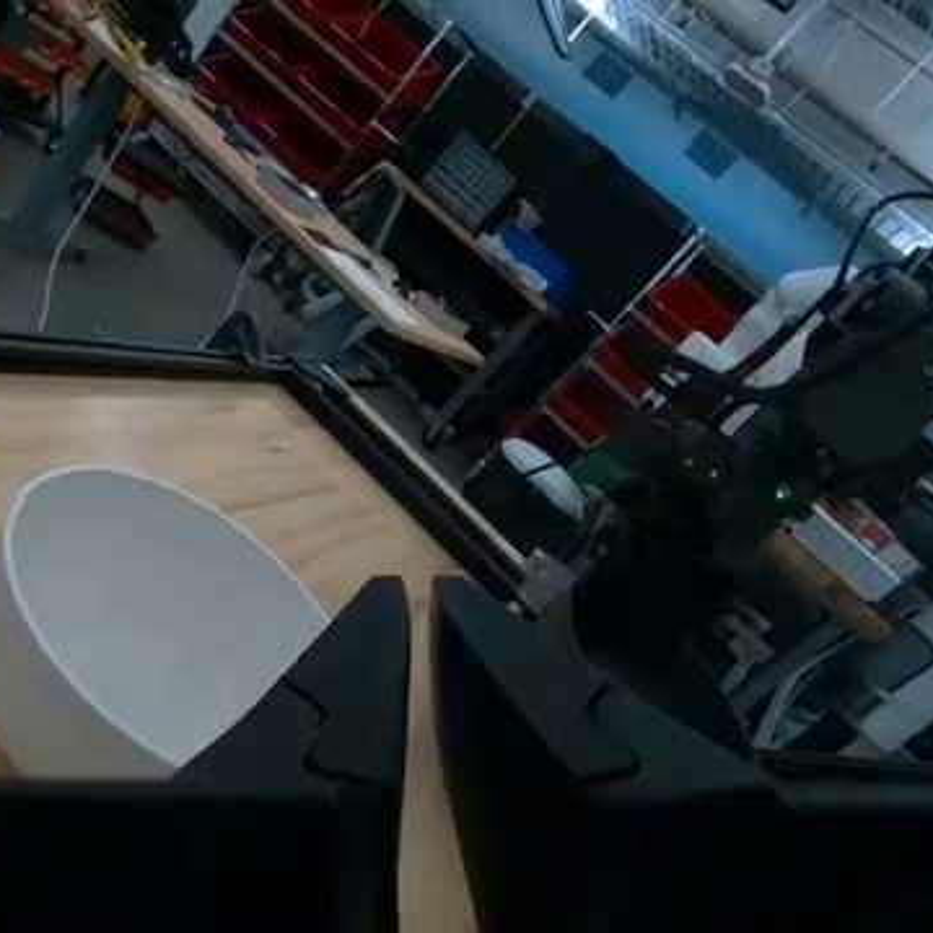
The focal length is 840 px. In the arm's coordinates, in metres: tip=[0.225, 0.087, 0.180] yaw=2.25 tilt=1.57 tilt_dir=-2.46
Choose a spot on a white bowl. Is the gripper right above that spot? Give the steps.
White bowl: pixel (151, 618)
Where the gripper would land: below the image
Error right in the image ≈ 0.006 m
Error up in the image ≈ 0.210 m
Image right, in the arm's axes = (cos(yaw), sin(yaw)) = (cos(2.25), sin(2.25)) = (-0.628, 0.778)
Image up, in the arm's axes = (-sin(yaw), cos(yaw)) = (-0.778, -0.628)
Move = error right × image right + error up × image up = 0.006 × (-0.628, 0.778) + 0.210 × (-0.778, -0.628) = (-0.167, -0.127) m
Target = tip + move = (0.225, 0.087) + (-0.167, -0.127) = (0.058, -0.040) m
Distance to move = √((-0.167)² + (-0.127)²) = 0.210 m
Lined up (within 0.02 m)? 0.210 ≥ 0.02, so no
